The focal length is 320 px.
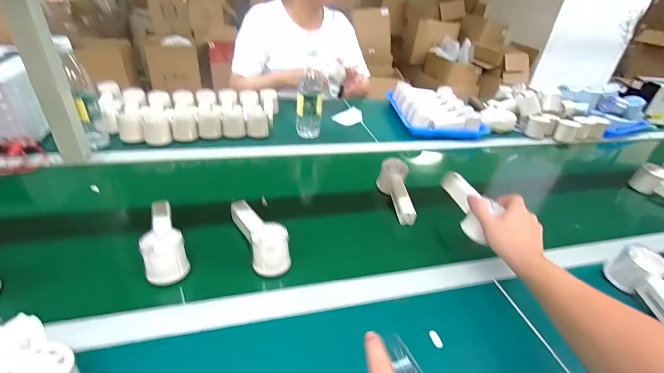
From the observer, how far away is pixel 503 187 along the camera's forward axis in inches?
43.92

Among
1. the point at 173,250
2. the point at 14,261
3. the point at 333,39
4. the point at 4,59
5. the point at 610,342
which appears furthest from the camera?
the point at 333,39

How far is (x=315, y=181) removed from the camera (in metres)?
0.990

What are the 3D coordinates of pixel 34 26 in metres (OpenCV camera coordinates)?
(-0.517, -0.279, 0.564)

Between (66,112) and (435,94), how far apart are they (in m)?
1.073

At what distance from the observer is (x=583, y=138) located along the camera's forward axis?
3.515 ft

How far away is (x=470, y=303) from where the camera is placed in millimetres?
463

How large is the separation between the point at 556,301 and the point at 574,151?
94.1 centimetres

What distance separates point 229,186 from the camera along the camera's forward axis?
3.250 ft

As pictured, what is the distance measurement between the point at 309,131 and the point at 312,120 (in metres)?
0.032

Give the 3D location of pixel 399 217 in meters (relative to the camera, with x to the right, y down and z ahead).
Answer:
(0.131, 0.060, 0.626)

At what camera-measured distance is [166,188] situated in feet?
3.079

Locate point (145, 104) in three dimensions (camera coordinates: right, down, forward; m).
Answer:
(-0.521, -0.229, 0.908)

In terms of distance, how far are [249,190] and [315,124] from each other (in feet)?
0.975

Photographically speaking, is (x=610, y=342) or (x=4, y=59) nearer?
(x=610, y=342)

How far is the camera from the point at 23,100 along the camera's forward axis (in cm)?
70.0

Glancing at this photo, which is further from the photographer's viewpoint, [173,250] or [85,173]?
[85,173]

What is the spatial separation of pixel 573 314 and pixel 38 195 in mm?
1042

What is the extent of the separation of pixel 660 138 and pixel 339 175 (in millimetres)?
1219

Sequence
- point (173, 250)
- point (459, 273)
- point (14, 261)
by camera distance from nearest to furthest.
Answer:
point (173, 250) < point (459, 273) < point (14, 261)

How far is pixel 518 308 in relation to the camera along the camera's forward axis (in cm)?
47.3

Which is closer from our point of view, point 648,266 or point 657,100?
point 648,266

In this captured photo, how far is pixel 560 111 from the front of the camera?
3.595ft
